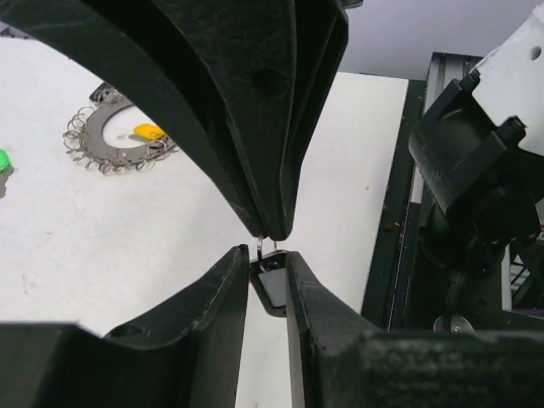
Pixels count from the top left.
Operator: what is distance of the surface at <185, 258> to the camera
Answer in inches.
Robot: around 14.4 in
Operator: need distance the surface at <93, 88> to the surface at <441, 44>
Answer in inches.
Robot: around 18.5 in
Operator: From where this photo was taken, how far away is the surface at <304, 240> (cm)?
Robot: around 36.7 cm
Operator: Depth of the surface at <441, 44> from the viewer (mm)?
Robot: around 513 mm
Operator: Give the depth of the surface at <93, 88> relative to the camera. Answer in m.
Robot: around 0.557 m
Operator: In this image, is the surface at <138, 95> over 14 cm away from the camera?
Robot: no
